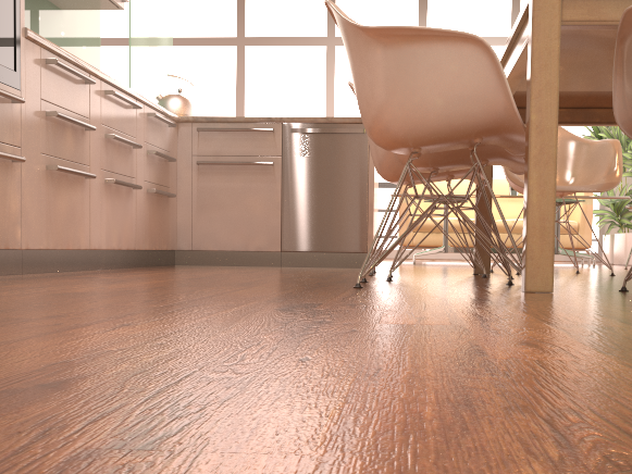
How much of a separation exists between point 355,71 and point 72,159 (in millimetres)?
1649

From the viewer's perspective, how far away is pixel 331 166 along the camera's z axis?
5.78 m

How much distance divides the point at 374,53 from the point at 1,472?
2.41 metres

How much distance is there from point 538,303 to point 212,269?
3113mm

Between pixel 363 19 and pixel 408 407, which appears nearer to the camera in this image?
pixel 408 407

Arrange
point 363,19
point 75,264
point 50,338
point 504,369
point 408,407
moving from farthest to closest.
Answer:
point 363,19
point 75,264
point 50,338
point 504,369
point 408,407

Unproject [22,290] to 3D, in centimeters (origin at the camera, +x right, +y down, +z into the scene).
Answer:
(-69, 13, 225)

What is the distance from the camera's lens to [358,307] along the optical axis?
1787 millimetres

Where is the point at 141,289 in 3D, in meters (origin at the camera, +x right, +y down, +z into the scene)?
(-0.43, 0.13, 2.40)

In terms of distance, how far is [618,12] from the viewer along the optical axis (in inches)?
101

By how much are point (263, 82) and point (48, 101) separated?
7.33 m

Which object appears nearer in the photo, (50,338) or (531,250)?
(50,338)

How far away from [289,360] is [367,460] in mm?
436

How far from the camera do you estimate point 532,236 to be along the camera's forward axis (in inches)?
101

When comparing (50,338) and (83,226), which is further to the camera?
(83,226)

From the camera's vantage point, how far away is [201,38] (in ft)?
36.4

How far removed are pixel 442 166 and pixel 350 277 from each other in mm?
564

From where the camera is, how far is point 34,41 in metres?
3.65

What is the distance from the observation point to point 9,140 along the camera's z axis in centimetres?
343

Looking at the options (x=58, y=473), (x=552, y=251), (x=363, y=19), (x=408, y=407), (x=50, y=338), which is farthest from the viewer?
(x=363, y=19)

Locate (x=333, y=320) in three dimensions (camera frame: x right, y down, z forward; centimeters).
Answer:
(3, 13, 144)

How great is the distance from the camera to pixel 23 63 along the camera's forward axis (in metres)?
3.56

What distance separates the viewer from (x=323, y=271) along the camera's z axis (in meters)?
4.81
